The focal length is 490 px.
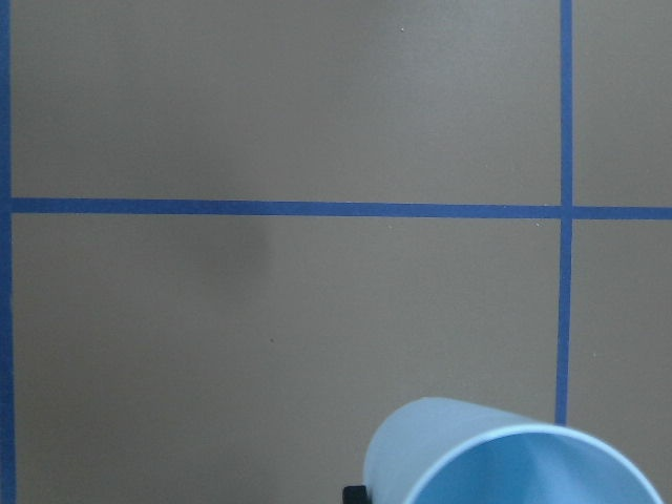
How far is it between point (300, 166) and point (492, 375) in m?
0.216

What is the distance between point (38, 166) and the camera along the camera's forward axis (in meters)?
0.322

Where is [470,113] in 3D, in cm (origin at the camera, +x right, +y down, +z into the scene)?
(10.1, -10.5, 36.5)

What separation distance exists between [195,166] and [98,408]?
0.180 meters

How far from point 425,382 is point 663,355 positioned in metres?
0.204

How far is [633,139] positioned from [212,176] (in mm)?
328

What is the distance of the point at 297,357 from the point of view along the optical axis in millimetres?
353

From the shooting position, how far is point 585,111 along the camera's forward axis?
379 millimetres

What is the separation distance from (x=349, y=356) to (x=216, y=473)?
0.411ft

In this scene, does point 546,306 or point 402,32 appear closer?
point 402,32

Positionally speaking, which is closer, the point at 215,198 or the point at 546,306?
the point at 215,198

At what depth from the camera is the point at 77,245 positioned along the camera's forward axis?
32.7 cm

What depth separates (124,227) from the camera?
0.331m

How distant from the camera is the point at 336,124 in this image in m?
0.350

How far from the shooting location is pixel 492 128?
14.50 inches

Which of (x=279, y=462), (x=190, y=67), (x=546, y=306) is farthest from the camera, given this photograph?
(x=546, y=306)

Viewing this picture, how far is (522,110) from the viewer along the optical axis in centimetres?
37.1

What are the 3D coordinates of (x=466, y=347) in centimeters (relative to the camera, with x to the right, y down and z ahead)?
(10.0, 7.1, 37.3)

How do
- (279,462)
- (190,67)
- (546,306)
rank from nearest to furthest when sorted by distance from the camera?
(190,67) → (279,462) → (546,306)

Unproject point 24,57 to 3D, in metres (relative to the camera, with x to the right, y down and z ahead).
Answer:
(-0.204, -0.129, 0.317)

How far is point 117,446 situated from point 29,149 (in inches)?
8.24

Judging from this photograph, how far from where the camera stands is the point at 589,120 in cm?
38.0

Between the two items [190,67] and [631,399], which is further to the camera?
[631,399]
